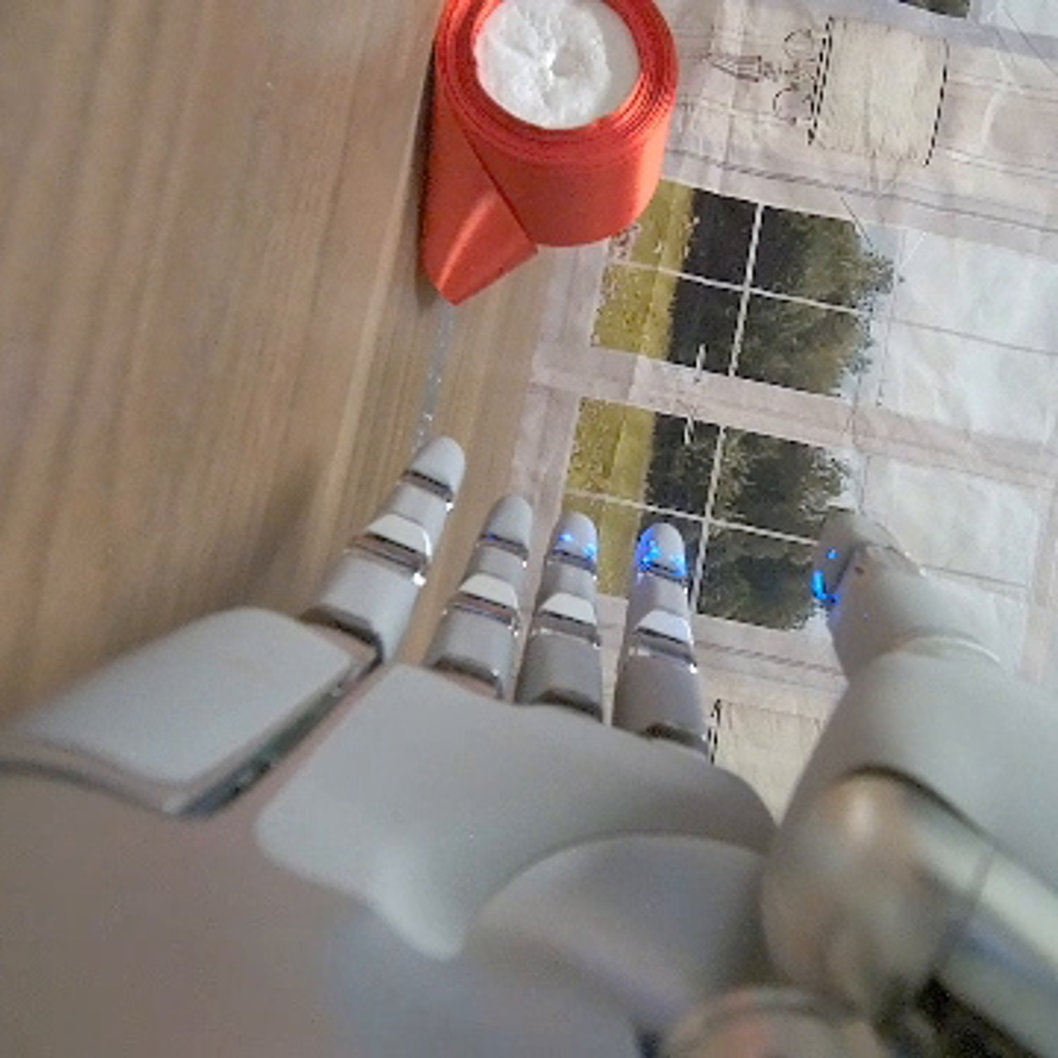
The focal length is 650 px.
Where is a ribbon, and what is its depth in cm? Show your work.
Pixel: (536, 186)
Edges: (430, 141), (659, 159)
Apparent size = sqrt((659 - 430)^2 + (159 - 141)^2) = 230 px
Actual size ≈ 8.2 cm
Depth = focal length * actual size / apparent size = 650 * 8.2 / 230 = 23.2 cm
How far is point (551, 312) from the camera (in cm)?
57.2
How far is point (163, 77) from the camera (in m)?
0.12
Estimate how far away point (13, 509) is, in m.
0.10
